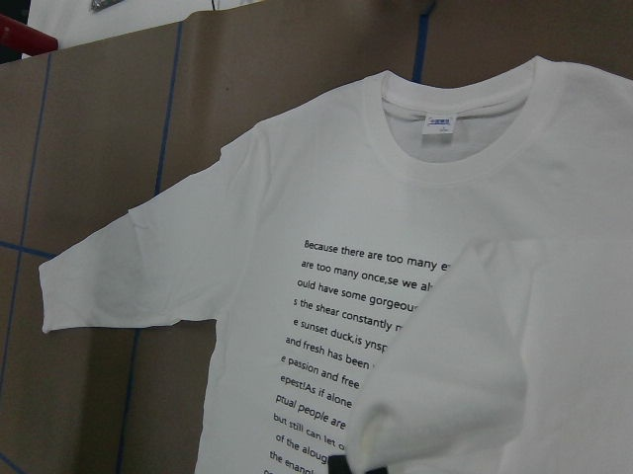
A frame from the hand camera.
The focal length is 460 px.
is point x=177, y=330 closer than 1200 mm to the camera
yes
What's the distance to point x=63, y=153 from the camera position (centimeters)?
Estimated at 84.6 cm.
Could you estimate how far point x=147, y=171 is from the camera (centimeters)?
Close to 70.6 cm.
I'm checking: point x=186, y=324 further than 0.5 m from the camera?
yes
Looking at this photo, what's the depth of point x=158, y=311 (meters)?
Approximately 0.657 m.
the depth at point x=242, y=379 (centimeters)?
About 55.9 cm.
